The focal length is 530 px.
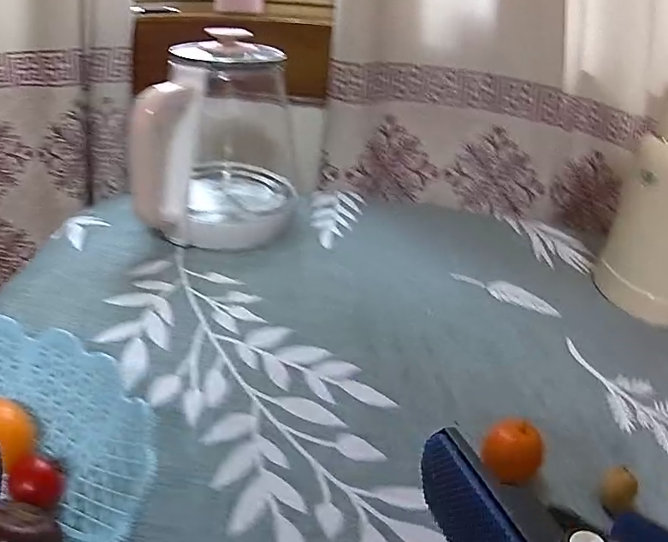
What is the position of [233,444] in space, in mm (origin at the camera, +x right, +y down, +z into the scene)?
(-55, 101, 289)

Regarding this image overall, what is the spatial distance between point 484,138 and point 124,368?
0.570 m

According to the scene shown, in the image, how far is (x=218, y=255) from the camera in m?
0.489

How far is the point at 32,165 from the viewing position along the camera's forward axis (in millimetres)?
622

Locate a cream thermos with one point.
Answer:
[663,216]

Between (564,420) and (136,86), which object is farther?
(136,86)

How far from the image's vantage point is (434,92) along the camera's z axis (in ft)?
2.221

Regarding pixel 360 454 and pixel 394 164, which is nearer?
pixel 360 454

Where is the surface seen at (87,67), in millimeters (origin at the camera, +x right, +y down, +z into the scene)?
(-312, -275, 605)

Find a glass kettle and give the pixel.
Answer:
[222,148]

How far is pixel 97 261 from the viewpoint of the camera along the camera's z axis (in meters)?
0.435

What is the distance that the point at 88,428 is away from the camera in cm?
24.5

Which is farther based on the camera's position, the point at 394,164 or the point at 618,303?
the point at 394,164

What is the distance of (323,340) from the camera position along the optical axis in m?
0.393

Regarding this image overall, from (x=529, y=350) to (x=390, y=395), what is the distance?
0.146 meters

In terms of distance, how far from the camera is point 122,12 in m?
0.596

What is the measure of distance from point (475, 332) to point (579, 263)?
10.45 inches

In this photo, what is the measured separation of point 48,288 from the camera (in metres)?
0.380

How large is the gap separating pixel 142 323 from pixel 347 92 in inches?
15.76
